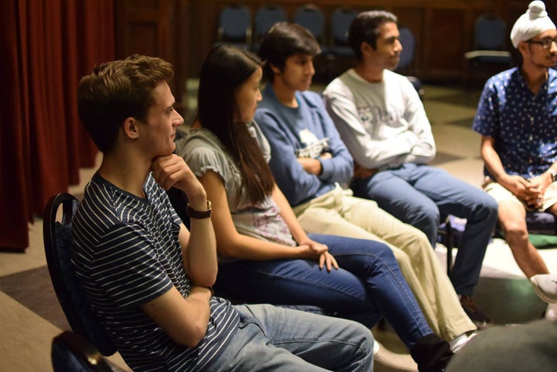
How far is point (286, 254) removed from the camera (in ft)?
7.64

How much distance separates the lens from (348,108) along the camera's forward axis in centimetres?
322

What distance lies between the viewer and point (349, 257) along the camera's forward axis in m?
2.42

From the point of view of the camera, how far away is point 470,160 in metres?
5.77

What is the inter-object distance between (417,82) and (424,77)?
4860mm

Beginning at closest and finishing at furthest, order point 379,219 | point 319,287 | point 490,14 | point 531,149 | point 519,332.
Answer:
point 519,332 < point 319,287 < point 379,219 < point 531,149 < point 490,14

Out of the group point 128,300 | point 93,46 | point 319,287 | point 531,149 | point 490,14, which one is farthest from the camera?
point 490,14

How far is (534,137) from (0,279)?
2.52 meters

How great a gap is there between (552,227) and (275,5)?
7.23 metres

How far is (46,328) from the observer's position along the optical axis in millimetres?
2936

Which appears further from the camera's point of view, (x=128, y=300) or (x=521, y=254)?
(x=521, y=254)

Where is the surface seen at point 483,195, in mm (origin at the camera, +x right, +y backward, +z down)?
(861, -3088, 41)

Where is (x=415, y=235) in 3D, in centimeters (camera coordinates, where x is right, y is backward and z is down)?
(50, -271, 18)

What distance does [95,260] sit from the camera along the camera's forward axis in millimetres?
1562

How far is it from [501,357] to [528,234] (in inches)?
108

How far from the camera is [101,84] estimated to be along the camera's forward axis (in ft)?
5.31

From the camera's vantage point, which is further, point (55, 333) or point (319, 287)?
point (55, 333)

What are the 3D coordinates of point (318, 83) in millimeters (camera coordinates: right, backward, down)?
(531, -9812, -1365)

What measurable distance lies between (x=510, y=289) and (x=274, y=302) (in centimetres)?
164

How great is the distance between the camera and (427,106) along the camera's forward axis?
324 inches

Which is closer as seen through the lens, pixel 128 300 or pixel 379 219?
pixel 128 300

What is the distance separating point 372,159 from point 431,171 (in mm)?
294

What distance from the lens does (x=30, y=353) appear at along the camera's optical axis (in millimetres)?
2746
